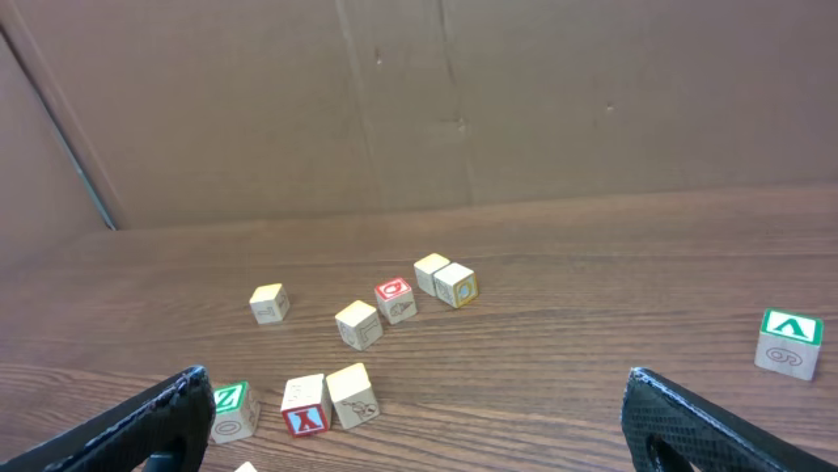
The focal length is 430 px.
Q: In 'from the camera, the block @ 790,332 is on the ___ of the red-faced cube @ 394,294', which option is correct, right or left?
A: right
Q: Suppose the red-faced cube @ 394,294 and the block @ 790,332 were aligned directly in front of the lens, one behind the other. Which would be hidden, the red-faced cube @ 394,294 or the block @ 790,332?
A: the red-faced cube
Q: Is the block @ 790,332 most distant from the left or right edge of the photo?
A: left
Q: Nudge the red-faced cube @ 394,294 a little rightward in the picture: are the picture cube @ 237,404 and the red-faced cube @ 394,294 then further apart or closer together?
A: further apart
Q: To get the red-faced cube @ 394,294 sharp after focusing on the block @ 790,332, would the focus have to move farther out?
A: yes
